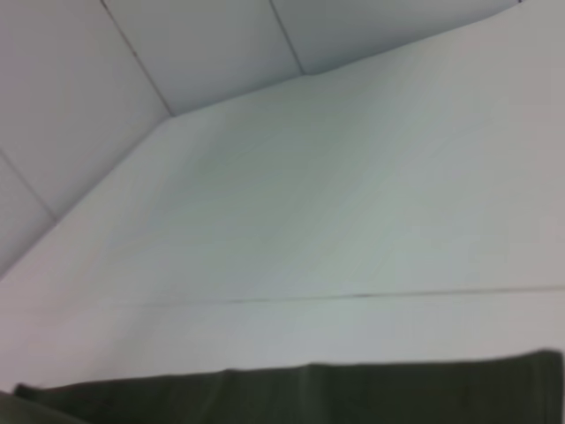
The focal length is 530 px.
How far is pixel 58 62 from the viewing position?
3.409 feet

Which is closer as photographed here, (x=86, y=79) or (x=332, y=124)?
(x=332, y=124)

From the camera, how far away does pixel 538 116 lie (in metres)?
0.556

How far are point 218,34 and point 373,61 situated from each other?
1.092 ft

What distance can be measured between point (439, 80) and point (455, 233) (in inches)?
13.50

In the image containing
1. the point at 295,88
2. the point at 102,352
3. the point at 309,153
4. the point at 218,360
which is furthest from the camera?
the point at 295,88

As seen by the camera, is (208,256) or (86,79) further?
(86,79)

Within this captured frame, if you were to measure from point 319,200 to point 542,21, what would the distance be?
41.9 cm

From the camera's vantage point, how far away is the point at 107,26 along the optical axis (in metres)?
1.124

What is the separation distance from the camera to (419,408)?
1.118 feet

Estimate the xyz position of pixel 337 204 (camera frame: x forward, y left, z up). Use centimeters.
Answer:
(59.6, -5.6, 1.0)

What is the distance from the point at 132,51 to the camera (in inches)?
46.11

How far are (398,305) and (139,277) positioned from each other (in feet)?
1.223

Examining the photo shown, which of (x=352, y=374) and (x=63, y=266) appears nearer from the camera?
(x=352, y=374)

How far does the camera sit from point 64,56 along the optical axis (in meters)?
1.048

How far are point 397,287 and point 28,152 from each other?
0.805 meters

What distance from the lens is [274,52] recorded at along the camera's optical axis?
1052 mm

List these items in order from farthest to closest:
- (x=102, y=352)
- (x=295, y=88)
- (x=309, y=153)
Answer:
(x=295, y=88)
(x=309, y=153)
(x=102, y=352)

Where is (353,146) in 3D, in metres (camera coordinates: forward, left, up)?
(0.696, -0.086, 0.088)

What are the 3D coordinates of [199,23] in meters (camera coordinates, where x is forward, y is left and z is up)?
(1.068, 0.173, 0.378)

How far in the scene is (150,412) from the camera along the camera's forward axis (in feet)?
1.511

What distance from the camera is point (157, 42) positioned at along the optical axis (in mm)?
1137

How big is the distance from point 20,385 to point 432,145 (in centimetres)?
52.4
